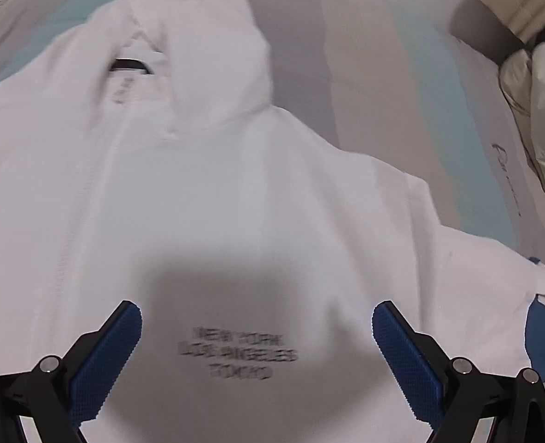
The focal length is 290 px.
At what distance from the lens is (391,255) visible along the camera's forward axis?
0.526 ft

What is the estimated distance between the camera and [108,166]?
0.561ft

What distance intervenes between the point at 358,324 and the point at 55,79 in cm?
30.8

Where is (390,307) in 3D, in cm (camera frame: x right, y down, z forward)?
(4.6, 3.3, 10.2)

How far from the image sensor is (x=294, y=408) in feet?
0.424

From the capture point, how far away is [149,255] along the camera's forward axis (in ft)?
0.499

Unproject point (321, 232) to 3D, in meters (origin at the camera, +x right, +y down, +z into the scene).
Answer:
(0.031, 0.007, 0.175)

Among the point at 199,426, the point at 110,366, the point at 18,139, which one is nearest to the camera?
the point at 110,366

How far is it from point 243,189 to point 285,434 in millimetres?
151

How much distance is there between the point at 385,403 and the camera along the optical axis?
0.129 metres

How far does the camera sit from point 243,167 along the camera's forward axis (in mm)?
193

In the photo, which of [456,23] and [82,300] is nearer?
[82,300]

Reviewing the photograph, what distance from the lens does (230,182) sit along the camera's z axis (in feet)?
0.607

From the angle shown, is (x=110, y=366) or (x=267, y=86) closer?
(x=110, y=366)

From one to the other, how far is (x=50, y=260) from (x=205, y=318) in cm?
10.3

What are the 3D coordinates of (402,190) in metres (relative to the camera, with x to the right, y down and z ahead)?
(0.085, -0.020, 0.173)

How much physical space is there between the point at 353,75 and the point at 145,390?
0.359 metres

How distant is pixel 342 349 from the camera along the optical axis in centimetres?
14.5

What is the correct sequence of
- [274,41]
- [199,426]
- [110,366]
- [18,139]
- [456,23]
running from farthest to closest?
[456,23], [274,41], [18,139], [199,426], [110,366]

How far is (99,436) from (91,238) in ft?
0.385

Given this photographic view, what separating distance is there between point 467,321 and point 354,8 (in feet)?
1.613

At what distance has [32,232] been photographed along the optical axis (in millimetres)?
135

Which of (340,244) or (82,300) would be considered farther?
(340,244)
